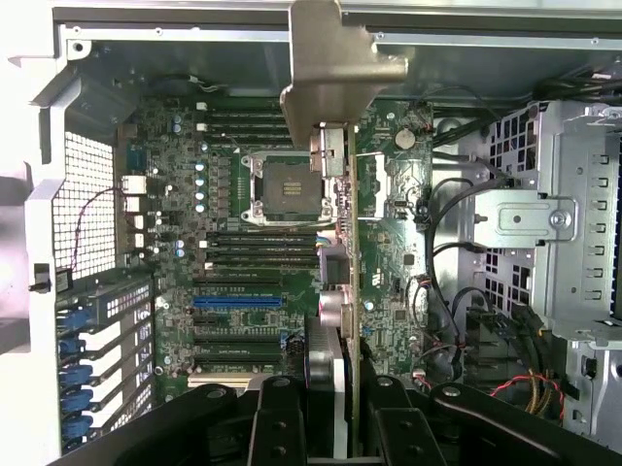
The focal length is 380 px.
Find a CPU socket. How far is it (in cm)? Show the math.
Location: (290, 194)
Edge pixels: (288, 151), (288, 225)
Size in pixels = 225 - 151 = 74 px
True size ≈ 7.4 cm
Distance = focal length * true size / size in pixels = 380 * 7.4 / 74 = 38.0 cm
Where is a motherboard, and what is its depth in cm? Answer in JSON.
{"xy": [240, 218], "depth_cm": 38.9}
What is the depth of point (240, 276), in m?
0.392
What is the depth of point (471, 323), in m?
0.346
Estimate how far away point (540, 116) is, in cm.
30.9
